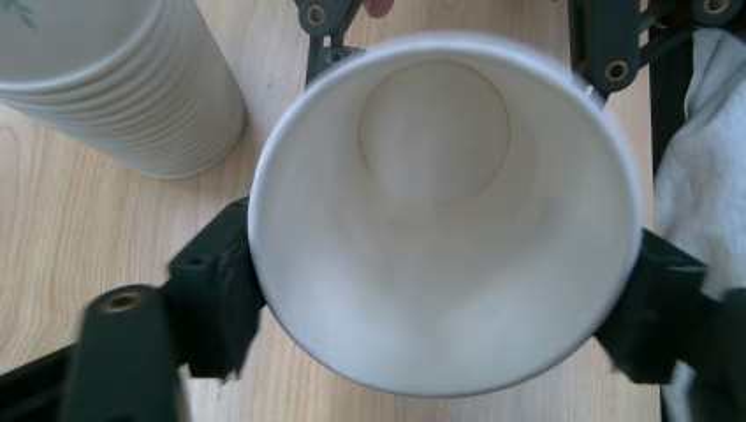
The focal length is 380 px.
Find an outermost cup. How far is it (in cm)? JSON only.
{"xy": [446, 204], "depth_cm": 12.3}
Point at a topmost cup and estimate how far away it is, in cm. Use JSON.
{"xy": [71, 39], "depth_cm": 9.5}
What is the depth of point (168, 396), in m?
0.05
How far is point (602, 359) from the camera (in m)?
0.20
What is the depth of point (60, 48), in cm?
9.6
